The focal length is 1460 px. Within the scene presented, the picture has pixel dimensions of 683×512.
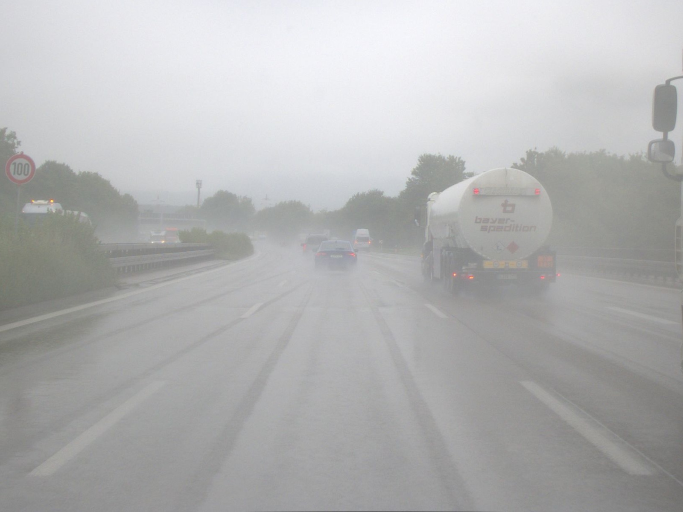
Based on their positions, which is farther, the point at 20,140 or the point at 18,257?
the point at 20,140

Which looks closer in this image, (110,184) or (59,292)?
(59,292)

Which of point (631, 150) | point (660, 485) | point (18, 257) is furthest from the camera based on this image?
point (631, 150)

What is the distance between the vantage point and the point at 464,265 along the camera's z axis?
118 feet

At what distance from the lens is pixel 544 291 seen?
117 feet

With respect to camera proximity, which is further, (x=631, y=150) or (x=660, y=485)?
(x=631, y=150)

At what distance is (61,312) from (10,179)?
3449 mm

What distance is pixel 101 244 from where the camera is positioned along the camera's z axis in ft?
133

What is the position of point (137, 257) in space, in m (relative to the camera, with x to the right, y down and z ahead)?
(-5.06, 0.04, 36.40)

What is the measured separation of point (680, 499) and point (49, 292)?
24.3 m

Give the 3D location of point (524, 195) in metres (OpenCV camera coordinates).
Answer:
(4.49, -1.48, 35.72)

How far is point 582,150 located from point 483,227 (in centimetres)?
303

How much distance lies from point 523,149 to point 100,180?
10.5 meters

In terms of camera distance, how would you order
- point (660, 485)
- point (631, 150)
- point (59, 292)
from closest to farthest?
point (660, 485) → point (59, 292) → point (631, 150)

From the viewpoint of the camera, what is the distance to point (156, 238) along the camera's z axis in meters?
36.4

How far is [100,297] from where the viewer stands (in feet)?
119

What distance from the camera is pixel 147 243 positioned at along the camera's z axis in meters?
36.4

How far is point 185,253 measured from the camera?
3654cm

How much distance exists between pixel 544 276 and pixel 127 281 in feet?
33.8

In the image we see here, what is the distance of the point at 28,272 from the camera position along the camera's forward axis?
29.9 m

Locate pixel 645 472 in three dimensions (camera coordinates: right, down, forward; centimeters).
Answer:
(200, 142, 959)

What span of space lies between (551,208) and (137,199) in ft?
33.5

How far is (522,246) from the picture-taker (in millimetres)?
35863
